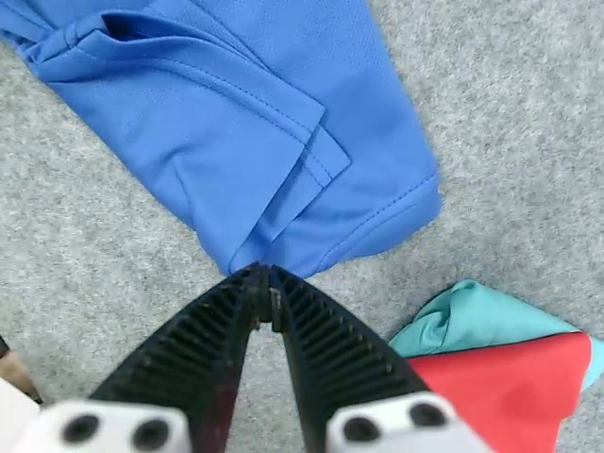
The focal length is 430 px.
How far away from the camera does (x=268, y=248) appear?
21.4 centimetres

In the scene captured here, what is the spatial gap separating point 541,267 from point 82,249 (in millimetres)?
261

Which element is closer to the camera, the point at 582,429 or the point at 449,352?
the point at 449,352

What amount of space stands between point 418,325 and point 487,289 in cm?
4.3

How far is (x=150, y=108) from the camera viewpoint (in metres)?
0.194

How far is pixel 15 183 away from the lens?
0.216 meters

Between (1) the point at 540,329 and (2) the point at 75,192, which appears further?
(1) the point at 540,329

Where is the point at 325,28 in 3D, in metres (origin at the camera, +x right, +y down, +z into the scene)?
(0.013, -0.084, 0.188)

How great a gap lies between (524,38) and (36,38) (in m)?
0.216

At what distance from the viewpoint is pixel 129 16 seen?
17.5 cm

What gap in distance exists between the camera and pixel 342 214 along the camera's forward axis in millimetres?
212

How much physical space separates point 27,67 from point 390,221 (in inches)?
6.86

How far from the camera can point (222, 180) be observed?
0.661 feet

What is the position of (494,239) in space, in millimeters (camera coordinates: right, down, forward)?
(112, 10, 245)

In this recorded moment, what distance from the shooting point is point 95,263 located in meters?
0.236

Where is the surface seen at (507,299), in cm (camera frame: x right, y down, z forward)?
(11.9, 4.5, 24.4)

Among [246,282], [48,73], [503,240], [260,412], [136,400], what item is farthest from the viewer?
[260,412]

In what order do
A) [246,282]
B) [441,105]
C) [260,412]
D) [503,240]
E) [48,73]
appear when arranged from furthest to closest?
[260,412], [503,240], [441,105], [48,73], [246,282]

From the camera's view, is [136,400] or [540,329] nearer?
[136,400]

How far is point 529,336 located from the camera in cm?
24.3

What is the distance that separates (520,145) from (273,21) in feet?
0.459

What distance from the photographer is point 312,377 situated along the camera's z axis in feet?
0.300

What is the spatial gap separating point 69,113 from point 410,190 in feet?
0.547
